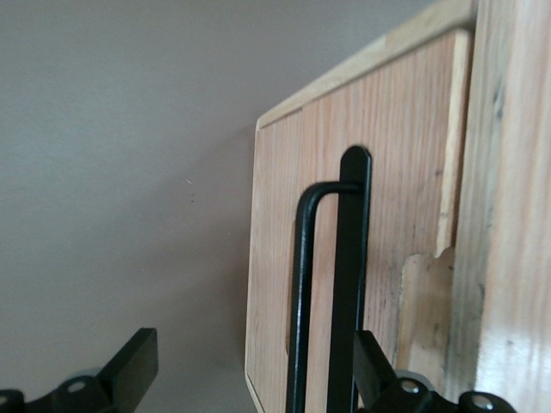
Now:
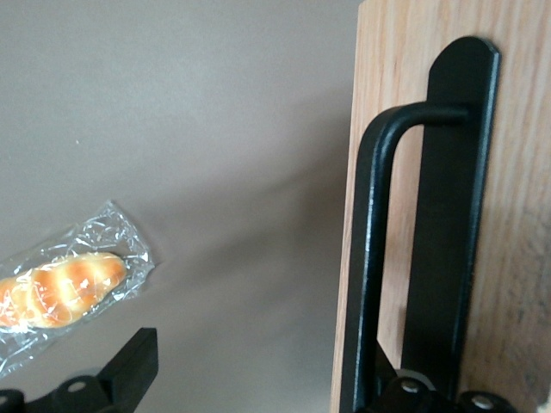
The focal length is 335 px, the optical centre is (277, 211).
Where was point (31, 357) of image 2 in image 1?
out of view
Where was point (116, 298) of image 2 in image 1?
out of view
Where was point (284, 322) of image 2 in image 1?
[43, 375]
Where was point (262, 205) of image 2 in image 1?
[10, 248]
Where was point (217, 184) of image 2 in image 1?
out of view
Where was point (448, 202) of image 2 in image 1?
moved
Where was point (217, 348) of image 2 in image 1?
out of view
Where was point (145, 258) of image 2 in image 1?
out of view
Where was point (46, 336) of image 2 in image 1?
out of view
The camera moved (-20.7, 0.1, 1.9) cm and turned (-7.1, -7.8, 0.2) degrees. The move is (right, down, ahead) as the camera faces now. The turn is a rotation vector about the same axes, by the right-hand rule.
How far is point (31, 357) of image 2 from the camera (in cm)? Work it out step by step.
Match in image 1: out of view, so can't triangulate
Estimated depth ≈ 32.7 cm
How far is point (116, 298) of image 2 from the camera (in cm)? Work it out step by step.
Match in image 1: out of view, so can't triangulate
Estimated depth ≈ 31.8 cm
